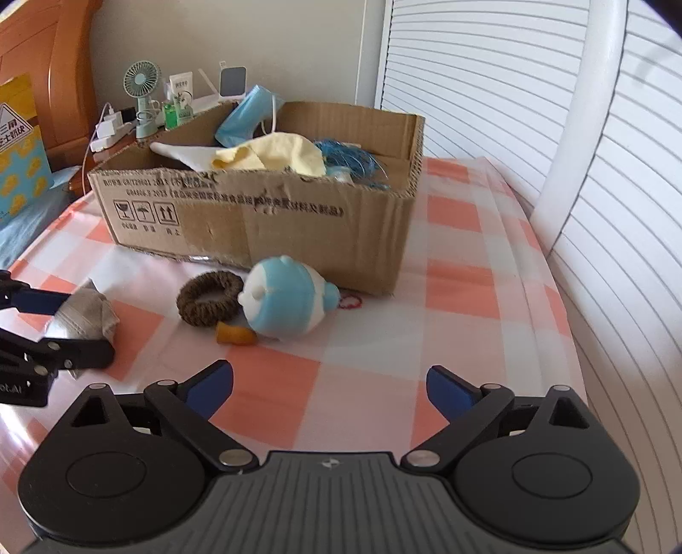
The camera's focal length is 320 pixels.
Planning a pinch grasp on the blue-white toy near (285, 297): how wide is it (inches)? It's about 1.8 in across.
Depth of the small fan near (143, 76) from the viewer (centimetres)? Somewhere near 53.7 cm.
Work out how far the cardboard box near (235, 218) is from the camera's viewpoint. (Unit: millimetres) Close to 185 mm.
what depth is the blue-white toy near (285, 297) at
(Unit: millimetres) It's about 156 mm away.
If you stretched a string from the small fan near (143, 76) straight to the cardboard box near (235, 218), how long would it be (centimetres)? It's about 72.1 cm.
